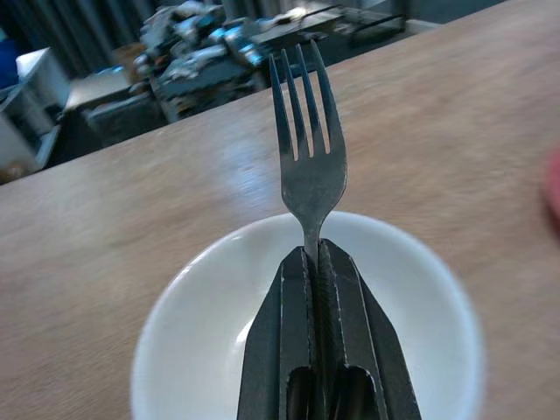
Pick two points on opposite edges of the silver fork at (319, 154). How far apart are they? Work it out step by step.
True size ≈ 2.3 cm
Opposite edges: (280, 158), (344, 152)
Size in the image = sqrt((344 - 280)^2 + (158 - 152)^2) = 64 px
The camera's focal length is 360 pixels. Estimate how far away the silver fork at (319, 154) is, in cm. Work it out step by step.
Distance = focal length * true size / size in the image = 360 * 2.3 / 64 = 12.9 cm
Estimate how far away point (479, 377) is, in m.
0.15
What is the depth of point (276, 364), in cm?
6.7
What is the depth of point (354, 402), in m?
0.06
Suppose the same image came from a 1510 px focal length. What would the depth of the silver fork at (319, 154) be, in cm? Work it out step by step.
Distance = focal length * true size / size in the image = 1510 * 2.3 / 64 = 54.3 cm
